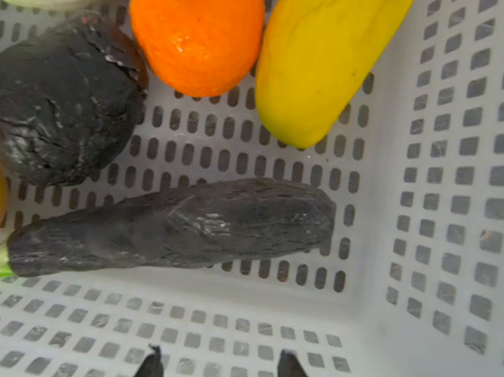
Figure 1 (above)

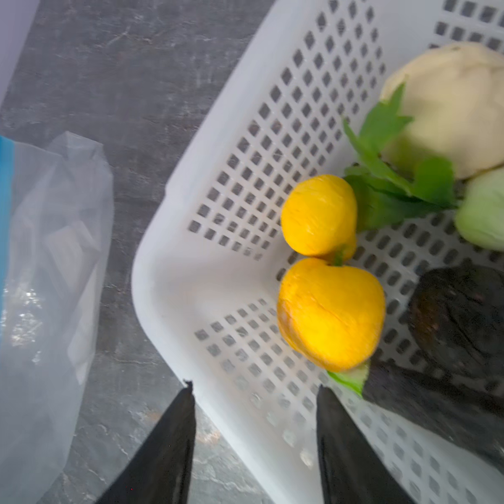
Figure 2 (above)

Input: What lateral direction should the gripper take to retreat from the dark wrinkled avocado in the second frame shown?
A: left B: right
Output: A
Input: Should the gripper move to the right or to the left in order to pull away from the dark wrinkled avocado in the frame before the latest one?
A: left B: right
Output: B
